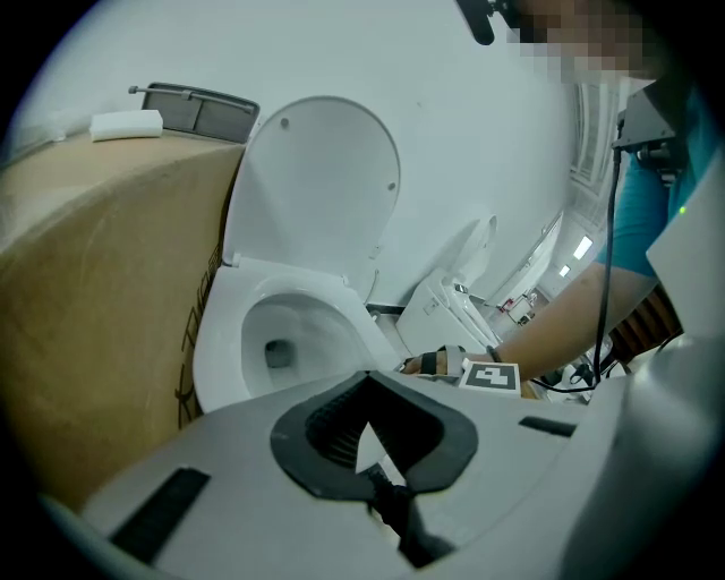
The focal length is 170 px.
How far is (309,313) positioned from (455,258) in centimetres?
115.3

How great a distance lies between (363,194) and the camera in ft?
1.232

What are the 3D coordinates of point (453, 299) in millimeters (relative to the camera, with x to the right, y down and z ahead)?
(527, 67, 944)

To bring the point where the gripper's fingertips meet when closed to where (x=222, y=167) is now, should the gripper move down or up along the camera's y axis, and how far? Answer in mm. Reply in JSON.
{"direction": "up", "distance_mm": 220}

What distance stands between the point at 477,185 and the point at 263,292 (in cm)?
113.5

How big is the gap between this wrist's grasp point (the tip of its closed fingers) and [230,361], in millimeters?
261

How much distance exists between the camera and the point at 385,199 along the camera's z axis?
0.411 m

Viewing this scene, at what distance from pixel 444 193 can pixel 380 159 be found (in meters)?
0.580

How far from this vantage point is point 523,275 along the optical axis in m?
2.682

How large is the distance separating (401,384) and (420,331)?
1091 millimetres

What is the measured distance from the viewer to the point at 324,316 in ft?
1.443

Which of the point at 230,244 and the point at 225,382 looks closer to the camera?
the point at 225,382

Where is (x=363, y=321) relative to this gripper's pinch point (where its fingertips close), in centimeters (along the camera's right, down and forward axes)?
(-1.2, 3.5, 34.4)

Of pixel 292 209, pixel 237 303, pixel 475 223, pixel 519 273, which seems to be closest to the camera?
pixel 237 303

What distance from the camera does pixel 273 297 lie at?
1.213 ft

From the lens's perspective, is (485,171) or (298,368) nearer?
(298,368)

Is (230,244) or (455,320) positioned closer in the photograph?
(230,244)

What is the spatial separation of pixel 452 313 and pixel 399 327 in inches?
17.46

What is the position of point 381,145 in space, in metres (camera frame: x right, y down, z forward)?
(0.037, -0.320, 0.315)

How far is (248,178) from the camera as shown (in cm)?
24.9

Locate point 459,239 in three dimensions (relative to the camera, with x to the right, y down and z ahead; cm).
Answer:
(64.2, -33.1, 105.0)

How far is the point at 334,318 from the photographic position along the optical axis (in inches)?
17.10

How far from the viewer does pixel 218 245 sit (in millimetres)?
285

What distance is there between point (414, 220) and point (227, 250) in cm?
77.8

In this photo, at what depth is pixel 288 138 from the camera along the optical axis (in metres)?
0.237

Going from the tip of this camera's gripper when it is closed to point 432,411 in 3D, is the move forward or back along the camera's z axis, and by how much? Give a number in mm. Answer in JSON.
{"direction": "back", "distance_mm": 55}

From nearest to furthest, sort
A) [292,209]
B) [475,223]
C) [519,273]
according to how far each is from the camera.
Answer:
[292,209] → [475,223] → [519,273]
